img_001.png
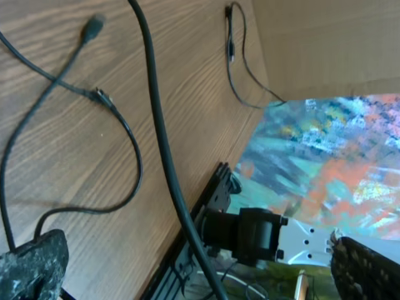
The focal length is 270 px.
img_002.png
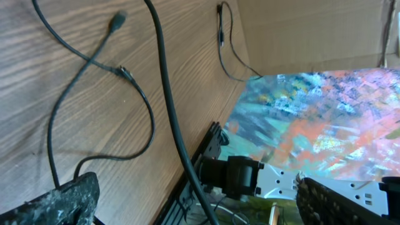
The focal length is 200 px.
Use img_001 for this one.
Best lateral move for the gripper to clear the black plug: right.
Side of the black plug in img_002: left.
